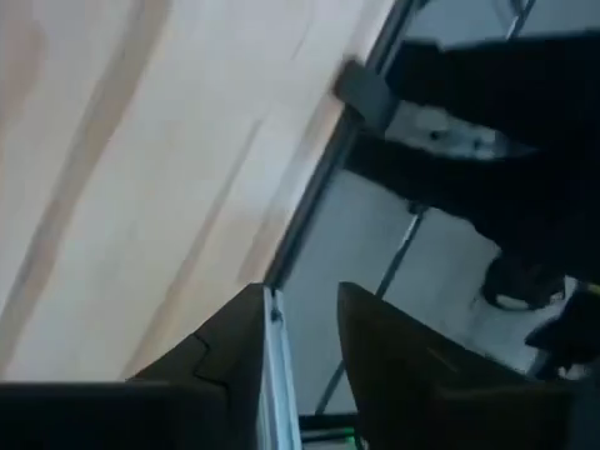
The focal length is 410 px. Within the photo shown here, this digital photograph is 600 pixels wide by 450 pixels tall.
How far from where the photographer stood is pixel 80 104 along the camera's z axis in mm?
171

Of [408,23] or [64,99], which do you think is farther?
[408,23]

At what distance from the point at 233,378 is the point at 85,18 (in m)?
0.169

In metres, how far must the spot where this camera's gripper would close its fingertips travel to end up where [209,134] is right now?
0.134

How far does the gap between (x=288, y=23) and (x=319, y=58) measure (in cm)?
3.0

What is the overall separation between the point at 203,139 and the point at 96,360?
137mm

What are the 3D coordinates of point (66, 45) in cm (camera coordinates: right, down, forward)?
(-9.7, -7.4, 16.0)

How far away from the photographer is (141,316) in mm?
227

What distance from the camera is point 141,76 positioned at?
18.3 cm

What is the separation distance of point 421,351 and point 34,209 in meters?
0.176

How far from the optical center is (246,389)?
7.1cm

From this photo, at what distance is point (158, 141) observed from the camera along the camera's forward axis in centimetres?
19.8

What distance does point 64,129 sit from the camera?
6.68 inches

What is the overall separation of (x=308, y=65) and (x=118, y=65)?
109mm

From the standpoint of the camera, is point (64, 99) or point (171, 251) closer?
point (64, 99)

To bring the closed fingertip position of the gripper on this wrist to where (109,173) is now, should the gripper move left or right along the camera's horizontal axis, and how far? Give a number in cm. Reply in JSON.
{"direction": "left", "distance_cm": 9.3}

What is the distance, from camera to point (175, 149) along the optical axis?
20.5 centimetres

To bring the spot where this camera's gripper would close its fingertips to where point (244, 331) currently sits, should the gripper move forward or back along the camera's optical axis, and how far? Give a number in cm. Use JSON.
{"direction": "back", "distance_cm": 3.5}

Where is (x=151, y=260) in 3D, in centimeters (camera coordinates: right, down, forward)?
(-8.2, 2.0, 21.8)

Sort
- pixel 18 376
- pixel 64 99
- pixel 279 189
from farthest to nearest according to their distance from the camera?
pixel 279 189
pixel 18 376
pixel 64 99

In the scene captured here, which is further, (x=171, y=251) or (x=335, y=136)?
(x=335, y=136)

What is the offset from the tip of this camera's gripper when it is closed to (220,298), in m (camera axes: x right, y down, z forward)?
(-0.053, 0.027, 0.148)

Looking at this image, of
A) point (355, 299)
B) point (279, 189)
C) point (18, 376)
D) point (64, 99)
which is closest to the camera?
point (355, 299)

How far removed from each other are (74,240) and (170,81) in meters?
0.090

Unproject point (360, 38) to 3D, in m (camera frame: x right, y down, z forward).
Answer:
(0.037, -0.116, 0.256)

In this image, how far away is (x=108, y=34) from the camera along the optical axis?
0.553ft

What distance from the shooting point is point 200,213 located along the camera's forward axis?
0.746ft
